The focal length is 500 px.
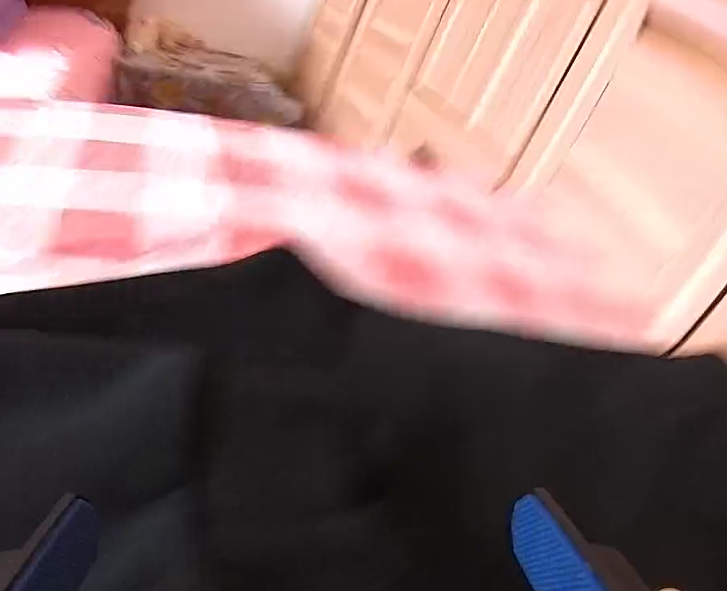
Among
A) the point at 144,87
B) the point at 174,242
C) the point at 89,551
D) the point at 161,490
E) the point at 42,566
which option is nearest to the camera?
the point at 42,566

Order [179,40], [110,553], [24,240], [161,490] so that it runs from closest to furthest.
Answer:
[110,553] → [161,490] → [24,240] → [179,40]

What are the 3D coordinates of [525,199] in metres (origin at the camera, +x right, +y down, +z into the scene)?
(0.227, -0.137, 0.673)

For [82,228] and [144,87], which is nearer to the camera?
[82,228]

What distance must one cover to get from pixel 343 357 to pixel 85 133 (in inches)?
11.78

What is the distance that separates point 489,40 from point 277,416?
35.41 inches

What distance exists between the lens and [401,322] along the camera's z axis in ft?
0.943

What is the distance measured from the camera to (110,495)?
0.513 ft

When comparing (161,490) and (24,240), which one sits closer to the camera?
(161,490)

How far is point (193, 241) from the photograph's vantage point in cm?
30.7

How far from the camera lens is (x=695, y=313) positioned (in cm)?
52.7

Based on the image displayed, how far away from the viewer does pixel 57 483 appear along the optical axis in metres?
0.150

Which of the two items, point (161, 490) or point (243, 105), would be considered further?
point (243, 105)

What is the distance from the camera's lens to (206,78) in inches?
51.45

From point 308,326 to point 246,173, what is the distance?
0.635 ft

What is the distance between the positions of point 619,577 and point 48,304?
9.25 inches

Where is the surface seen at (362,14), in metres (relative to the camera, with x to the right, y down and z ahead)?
(0.018, -0.817, 1.293)

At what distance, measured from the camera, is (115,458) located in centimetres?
16.8

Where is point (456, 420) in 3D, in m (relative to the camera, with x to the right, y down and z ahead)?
(0.050, 0.065, 0.258)

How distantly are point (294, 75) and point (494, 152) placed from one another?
1126 millimetres

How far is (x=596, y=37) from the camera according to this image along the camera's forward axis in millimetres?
656

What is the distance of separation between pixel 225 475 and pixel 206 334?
76mm

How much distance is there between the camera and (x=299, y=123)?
1615 mm
